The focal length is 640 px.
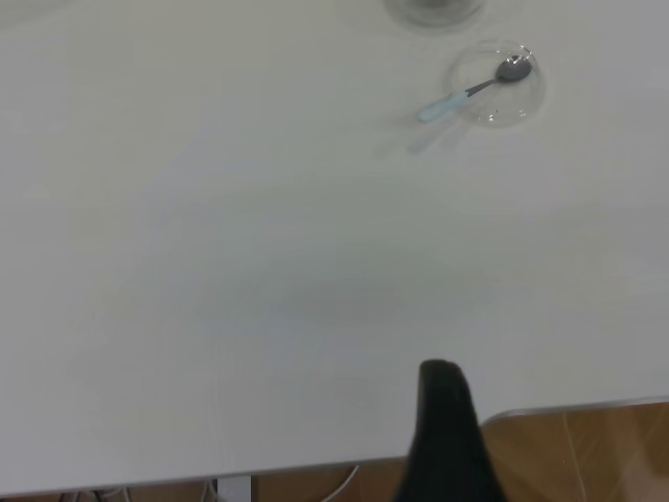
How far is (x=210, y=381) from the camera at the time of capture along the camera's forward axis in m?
0.473

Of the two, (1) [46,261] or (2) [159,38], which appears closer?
(1) [46,261]

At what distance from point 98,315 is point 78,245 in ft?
0.217

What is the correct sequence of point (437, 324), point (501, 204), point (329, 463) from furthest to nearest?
point (501, 204) > point (437, 324) > point (329, 463)

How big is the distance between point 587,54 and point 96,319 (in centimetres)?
48.9

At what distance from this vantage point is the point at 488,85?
58.5 centimetres

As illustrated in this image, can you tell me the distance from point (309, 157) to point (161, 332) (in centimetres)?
19.3

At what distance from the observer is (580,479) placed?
4.018 feet

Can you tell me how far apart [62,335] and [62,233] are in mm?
89

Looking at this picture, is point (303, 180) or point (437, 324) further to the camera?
point (303, 180)

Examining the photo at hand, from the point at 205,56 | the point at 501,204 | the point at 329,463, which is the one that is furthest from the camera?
the point at 205,56

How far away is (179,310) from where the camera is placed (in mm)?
497

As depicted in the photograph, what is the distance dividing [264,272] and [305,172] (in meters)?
0.099

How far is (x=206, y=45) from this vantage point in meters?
0.612

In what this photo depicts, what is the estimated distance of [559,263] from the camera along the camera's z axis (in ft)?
1.669

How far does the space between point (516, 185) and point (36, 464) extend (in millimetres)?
424

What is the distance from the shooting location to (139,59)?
0.607 metres

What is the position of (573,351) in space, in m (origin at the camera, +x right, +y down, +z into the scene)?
(0.172, 0.069, 0.478)

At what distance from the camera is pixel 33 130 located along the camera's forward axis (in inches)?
22.56

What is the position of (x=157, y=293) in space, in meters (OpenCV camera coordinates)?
(-0.144, 0.027, 0.503)

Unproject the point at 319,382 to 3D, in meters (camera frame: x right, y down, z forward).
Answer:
(-0.016, 0.091, 0.471)

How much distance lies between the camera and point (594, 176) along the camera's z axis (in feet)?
1.779
